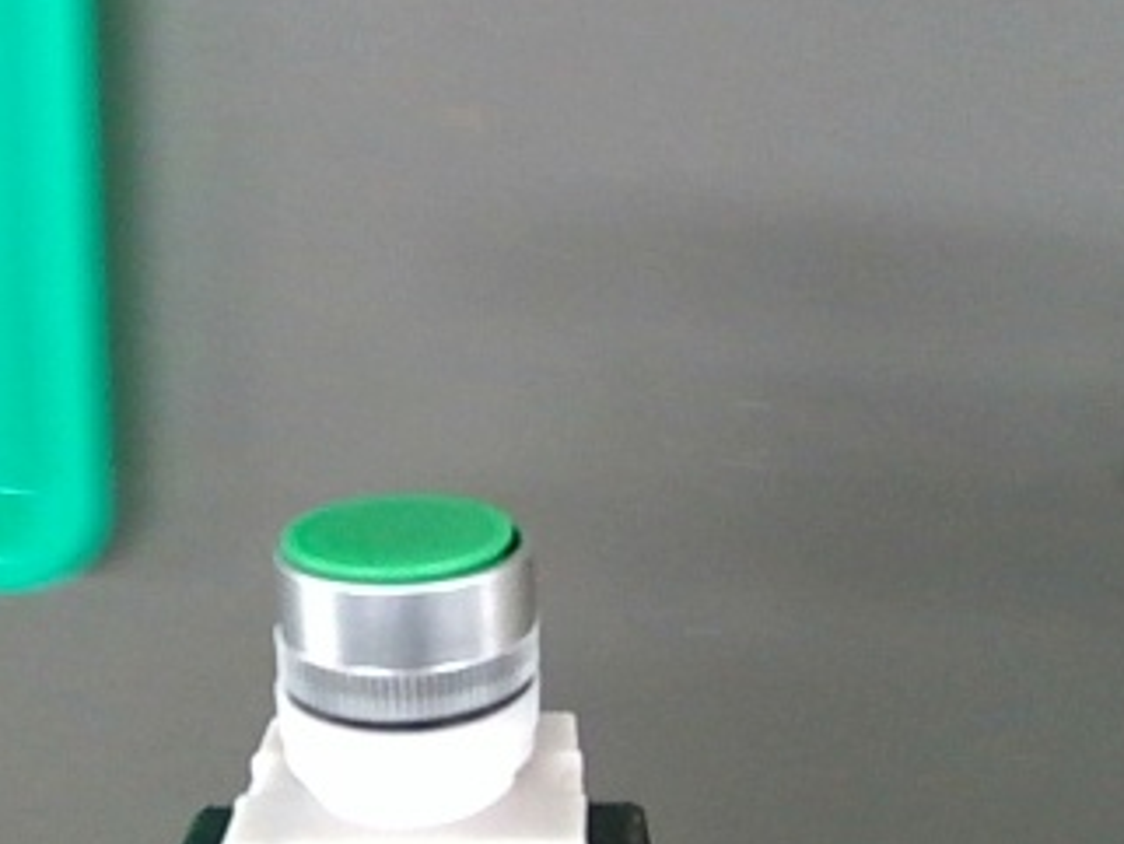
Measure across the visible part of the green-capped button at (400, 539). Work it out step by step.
Real size ≈ 2.4 cm
Edges: (281, 539), (516, 539)
Size in pixels = 516 - 281 = 235 px
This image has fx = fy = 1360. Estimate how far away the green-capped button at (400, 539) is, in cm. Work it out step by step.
Depth = focal length × real size / size in pixels = 1360 × 2.4 / 235 = 13.9 cm
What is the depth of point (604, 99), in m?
0.414
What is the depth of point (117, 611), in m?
0.488
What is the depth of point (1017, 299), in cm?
43.2
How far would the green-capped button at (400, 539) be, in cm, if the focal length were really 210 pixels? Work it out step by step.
Depth = focal length × real size / size in pixels = 210 × 2.4 / 235 = 2.1 cm
